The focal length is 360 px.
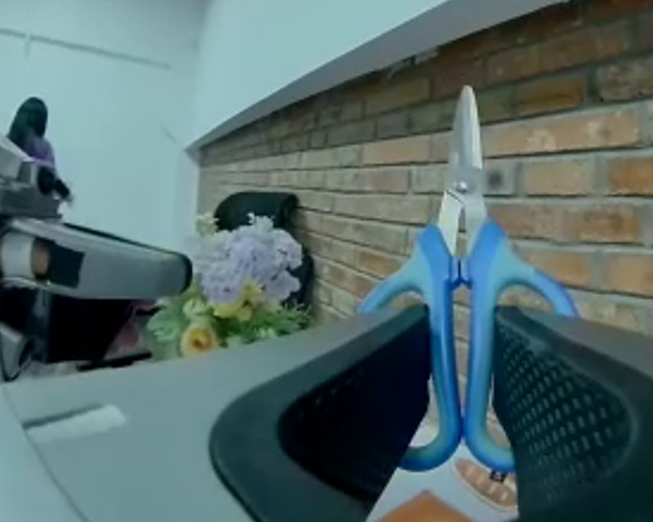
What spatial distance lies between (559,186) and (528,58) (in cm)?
19.4

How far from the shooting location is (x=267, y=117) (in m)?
1.44

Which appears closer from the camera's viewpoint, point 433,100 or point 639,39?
point 639,39

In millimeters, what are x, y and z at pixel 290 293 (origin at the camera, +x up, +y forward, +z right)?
(-42, 505, -46)

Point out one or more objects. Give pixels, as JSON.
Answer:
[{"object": "scissors", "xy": [466, 307]}]

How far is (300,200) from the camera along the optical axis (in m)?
1.12

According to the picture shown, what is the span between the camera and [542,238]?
412 mm

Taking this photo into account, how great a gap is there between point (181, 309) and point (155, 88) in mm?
3054

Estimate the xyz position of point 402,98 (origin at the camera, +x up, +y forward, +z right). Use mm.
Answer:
(315, 646, 137)

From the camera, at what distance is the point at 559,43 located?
333 mm

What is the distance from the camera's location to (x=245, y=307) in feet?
1.44

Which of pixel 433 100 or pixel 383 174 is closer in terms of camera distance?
pixel 433 100

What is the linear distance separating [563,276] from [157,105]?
328.6cm

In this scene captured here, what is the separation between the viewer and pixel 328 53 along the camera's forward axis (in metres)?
0.63

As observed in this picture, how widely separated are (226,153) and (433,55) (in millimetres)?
1756

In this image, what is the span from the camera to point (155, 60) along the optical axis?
2798 millimetres

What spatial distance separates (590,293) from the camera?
0.36 meters

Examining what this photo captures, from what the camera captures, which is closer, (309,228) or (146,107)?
(309,228)
